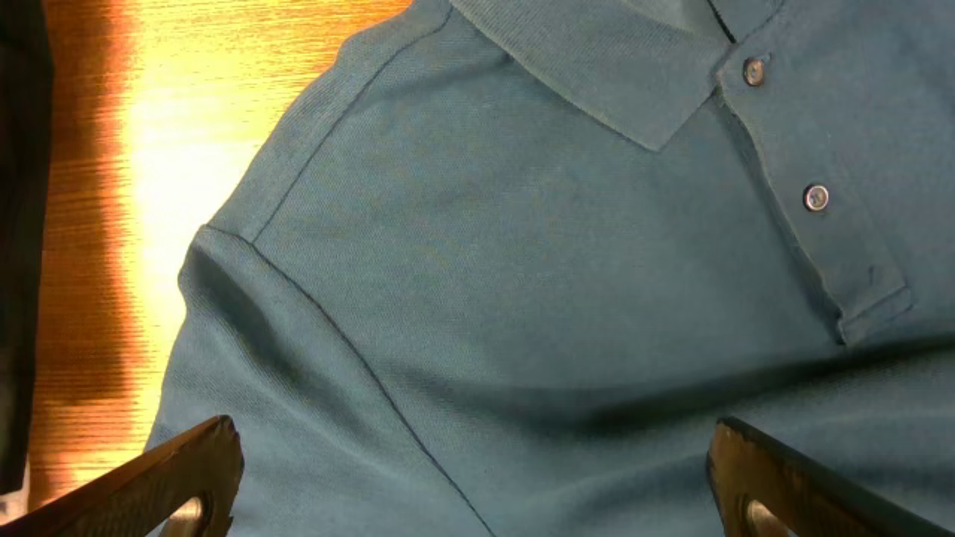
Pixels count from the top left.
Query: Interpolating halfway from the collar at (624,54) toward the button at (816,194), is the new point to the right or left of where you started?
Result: right
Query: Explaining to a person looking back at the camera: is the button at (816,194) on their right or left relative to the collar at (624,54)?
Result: left
